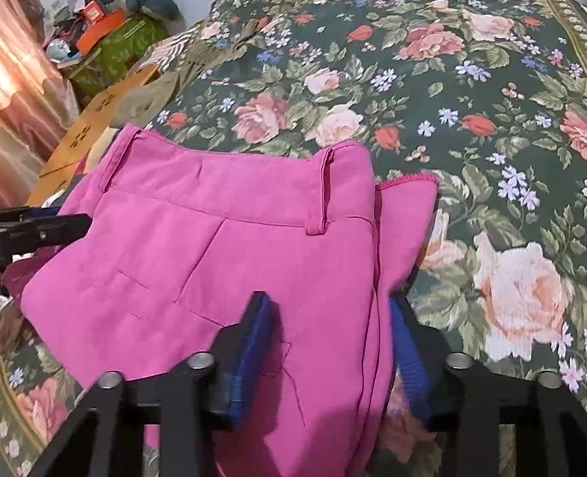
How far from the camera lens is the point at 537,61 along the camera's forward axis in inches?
7.08

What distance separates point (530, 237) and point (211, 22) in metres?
0.719

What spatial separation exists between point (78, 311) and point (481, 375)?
0.179 metres

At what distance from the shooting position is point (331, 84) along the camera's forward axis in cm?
25.2

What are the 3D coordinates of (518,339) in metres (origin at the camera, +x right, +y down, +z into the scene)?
(0.089, 0.042, 0.099)

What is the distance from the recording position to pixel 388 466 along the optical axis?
0.084m

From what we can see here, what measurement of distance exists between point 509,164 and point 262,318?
0.504 ft

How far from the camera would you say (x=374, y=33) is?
253 mm

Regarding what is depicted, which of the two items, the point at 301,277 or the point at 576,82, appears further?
the point at 576,82

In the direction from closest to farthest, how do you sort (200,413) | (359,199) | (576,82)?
1. (200,413)
2. (359,199)
3. (576,82)

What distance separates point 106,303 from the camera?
139mm

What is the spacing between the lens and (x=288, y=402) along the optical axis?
0.320 feet

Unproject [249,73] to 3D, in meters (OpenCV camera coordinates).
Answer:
(-0.047, -0.163, 0.280)

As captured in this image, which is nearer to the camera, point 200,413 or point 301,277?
point 200,413

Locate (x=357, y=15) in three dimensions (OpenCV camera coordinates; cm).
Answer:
(6.3, -24.2, 27.3)

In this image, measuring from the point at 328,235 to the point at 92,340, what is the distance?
0.126 m

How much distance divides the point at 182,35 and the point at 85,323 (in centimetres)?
108.4

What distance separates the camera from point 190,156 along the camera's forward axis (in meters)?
0.187

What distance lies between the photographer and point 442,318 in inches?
4.40

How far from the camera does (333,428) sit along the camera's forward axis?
0.291 feet

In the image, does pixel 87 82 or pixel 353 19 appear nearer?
pixel 353 19

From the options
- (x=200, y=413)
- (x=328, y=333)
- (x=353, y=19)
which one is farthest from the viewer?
(x=353, y=19)

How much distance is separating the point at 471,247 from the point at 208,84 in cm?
26.9
